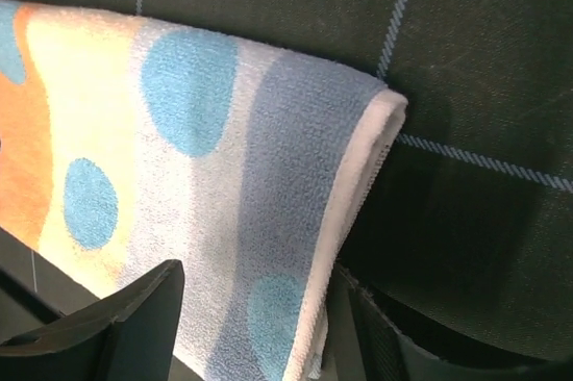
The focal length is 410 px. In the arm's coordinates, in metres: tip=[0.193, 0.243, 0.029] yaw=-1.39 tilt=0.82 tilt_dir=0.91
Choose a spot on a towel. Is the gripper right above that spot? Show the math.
Towel: pixel (159, 140)
Spot straight below the gripper: (252, 274)
Offset right in the image ≈ -0.041 m
Offset up in the image ≈ 0.046 m
Image right, in the arm's axes = (cos(yaw), sin(yaw)) = (cos(-1.39), sin(-1.39)) = (0.180, -0.984)
Image up, in the arm's axes = (-sin(yaw), cos(yaw)) = (0.984, 0.180)
Move = offset right · image right + offset up · image up = -0.041 · (0.180, -0.984) + 0.046 · (0.984, 0.180) = (0.038, 0.049) m
Target = tip + move = (0.193, 0.243) + (0.038, 0.049) = (0.231, 0.292) m
Length of the move = √(0.038² + 0.049²) = 0.062 m
Lined up (within 0.02 m)? 0.062 ≥ 0.02, so no
